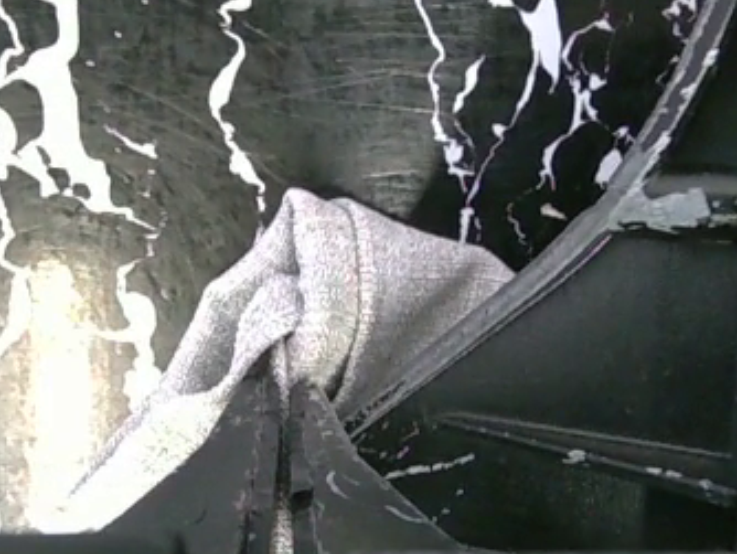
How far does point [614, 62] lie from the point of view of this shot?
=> 18.4cm
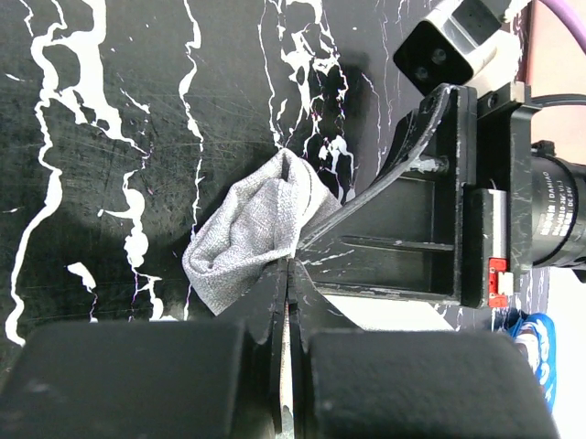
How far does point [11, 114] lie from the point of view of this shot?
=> 10.4cm
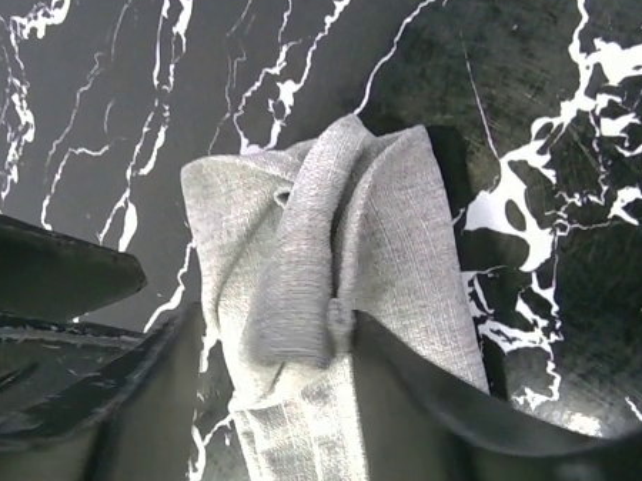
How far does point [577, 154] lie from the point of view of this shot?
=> 16.2cm
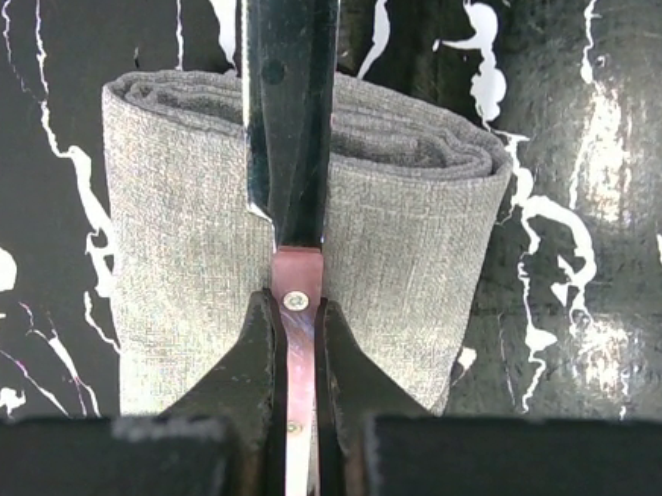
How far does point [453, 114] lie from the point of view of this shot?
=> 15.2cm
